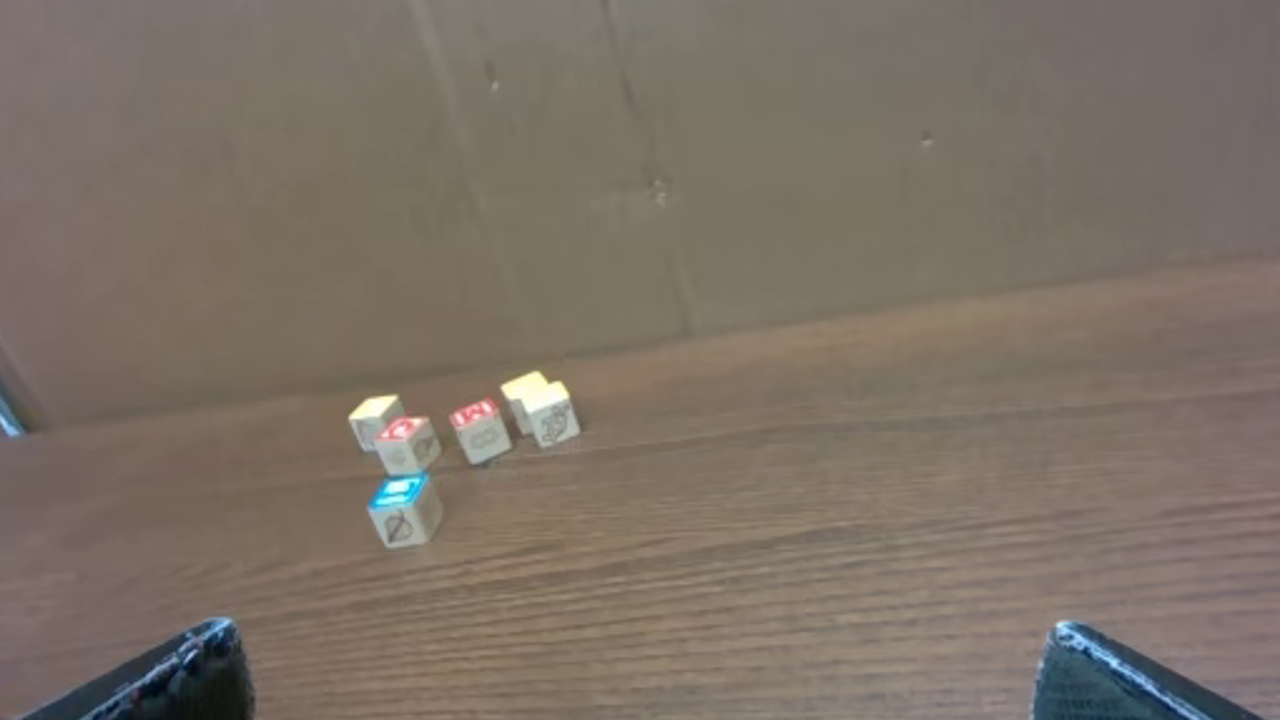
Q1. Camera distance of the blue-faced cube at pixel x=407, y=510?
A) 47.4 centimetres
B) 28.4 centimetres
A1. A) 47.4 centimetres

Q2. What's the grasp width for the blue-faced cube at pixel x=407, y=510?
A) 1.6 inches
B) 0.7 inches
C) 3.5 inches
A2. A) 1.6 inches

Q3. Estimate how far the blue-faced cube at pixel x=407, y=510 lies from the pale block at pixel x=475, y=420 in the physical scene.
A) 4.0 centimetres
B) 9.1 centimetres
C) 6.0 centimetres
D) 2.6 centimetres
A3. B) 9.1 centimetres

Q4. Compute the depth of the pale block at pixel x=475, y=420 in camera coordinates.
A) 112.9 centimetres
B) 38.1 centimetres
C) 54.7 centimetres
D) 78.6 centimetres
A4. C) 54.7 centimetres

